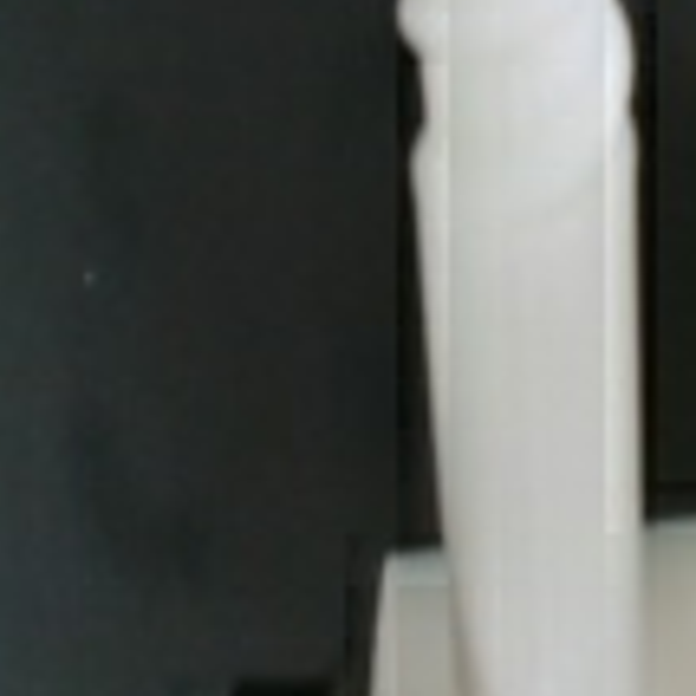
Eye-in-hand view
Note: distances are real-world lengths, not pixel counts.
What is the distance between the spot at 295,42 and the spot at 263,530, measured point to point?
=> roughly 0.040 m
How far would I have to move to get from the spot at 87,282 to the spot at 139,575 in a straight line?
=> They're about 0.025 m apart.
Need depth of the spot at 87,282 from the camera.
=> Close to 0.150 m.
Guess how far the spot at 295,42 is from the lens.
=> Roughly 0.140 m.
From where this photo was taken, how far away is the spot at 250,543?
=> The camera is 0.153 m from the spot at 250,543.
